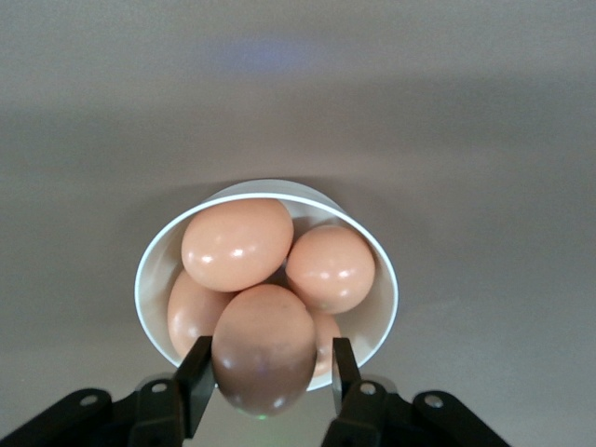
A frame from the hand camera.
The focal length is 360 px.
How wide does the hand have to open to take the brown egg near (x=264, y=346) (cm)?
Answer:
Approx. 4.0 centimetres.
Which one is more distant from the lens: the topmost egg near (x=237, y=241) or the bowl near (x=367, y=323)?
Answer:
The bowl.
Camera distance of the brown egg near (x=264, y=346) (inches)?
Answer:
Approx. 5.2 inches.
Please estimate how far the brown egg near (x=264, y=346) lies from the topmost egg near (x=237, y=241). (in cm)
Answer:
Approx. 4.3 centimetres.
